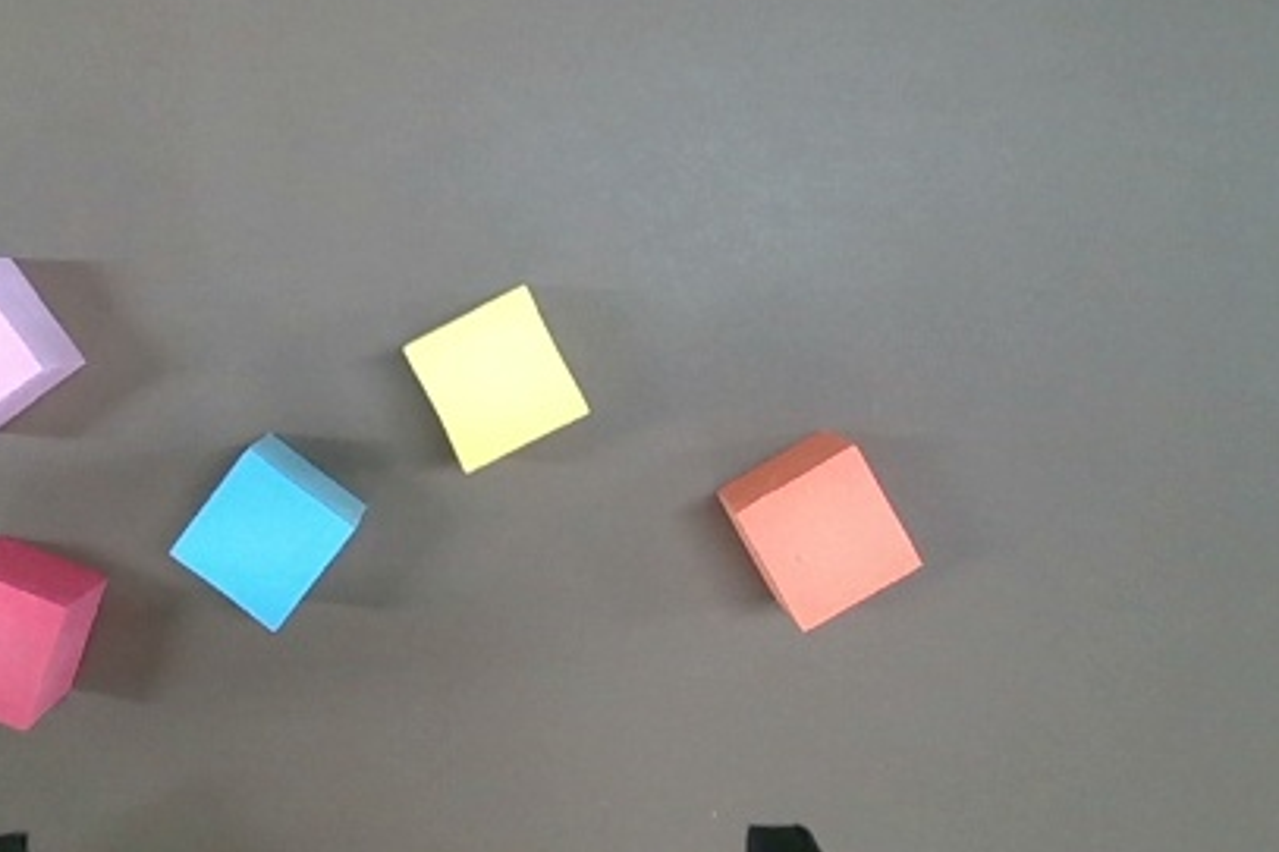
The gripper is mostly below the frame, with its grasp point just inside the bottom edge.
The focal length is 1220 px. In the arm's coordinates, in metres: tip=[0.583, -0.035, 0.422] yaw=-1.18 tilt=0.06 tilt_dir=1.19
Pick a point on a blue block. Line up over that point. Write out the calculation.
Blue block: pixel (278, 520)
Where the gripper would land: (479, 467)
Error right in the picture ~ -0.086 m
Error up in the picture ~ -0.015 m
Picture right, in the arm's axes = (cos(yaw), sin(yaw)) = (cos(-1.18), sin(-1.18)) = (0.381, -0.925)
Picture up, in the arm's axes = (-sin(yaw), cos(yaw)) = (0.925, 0.381)
Move = error right * picture right + error up * picture up = -0.086 * (0.381, -0.925) + (-0.015) * (0.925, 0.381) = (-0.047, 0.074) m
Goal = tip + move = (0.583, -0.035) + (-0.047, 0.074) = (0.536, 0.039) m
Length of the move = sqrt((-0.047)**2 + 0.074**2) = 0.088 m
Already lined up (within 0.02 m)? 0.088 >= 0.02, so no
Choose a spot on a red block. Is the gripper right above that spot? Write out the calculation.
Red block: pixel (10, 608)
Where the gripper would land: (479, 467)
Error right in the picture ~ -0.207 m
Error up in the picture ~ -0.054 m
Picture right, in the arm's axes = (cos(yaw), sin(yaw)) = (cos(-1.18), sin(-1.18)) = (0.381, -0.925)
Picture up, in the arm's axes = (-sin(yaw), cos(yaw)) = (0.925, 0.381)
Move = error right * picture right + error up * picture up = -0.207 * (0.381, -0.925) + (-0.054) * (0.925, 0.381) = (-0.129, 0.171) m
Goal = tip + move = (0.583, -0.035) + (-0.129, 0.171) = (0.454, 0.136) m
Length of the move = sqrt((-0.129)**2 + 0.171**2) = 0.214 m
Lined up (within 0.02 m)? 0.214 >= 0.02, so no
